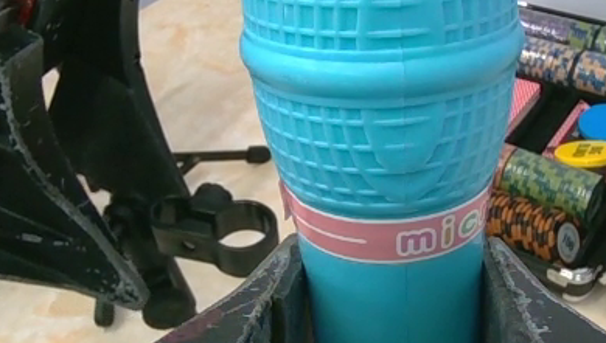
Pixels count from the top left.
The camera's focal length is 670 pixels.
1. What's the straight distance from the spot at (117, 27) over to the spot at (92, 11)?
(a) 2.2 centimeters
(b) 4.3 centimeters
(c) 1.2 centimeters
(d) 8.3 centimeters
c
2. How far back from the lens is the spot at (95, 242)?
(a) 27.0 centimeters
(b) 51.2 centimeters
a
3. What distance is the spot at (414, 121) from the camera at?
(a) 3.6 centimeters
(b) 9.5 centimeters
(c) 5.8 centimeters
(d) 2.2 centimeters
b
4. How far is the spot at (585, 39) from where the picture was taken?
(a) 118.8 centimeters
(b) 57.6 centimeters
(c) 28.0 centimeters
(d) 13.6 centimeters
b
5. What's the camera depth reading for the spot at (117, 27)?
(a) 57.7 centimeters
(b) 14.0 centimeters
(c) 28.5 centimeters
c
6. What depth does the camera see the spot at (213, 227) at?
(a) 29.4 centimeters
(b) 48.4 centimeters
a
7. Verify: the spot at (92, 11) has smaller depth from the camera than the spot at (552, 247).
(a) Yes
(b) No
a
